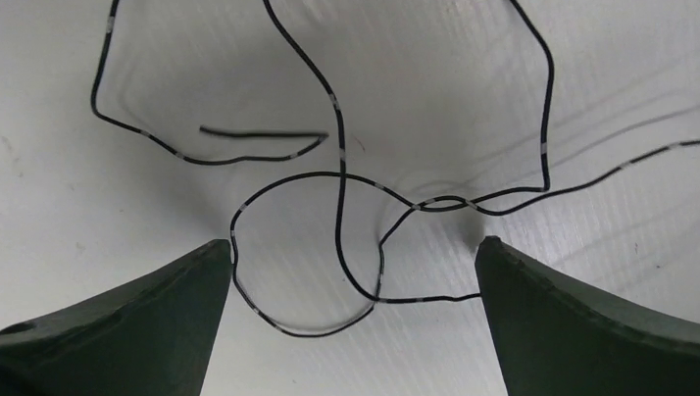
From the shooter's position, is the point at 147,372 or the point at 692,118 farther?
the point at 692,118

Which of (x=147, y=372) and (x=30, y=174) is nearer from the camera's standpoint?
(x=147, y=372)

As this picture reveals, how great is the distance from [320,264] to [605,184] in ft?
0.34

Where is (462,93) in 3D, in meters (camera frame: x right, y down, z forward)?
(0.034, -0.032, 0.129)

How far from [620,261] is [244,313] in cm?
14.9

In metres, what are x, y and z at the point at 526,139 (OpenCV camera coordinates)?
(0.057, -0.019, 0.134)

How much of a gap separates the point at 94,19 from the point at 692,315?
23.8 centimetres

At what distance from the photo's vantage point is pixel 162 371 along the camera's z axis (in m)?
0.10

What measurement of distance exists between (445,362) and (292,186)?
10.6cm

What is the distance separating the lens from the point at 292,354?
0.19 meters

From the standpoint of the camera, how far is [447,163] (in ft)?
0.46

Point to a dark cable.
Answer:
(342, 153)

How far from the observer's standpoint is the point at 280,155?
0.14 m

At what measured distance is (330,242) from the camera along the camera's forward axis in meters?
0.16

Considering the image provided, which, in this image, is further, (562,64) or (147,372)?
(562,64)

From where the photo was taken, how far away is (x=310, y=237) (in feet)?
0.52

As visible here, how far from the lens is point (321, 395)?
7.98 inches

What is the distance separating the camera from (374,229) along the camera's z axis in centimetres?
15.5
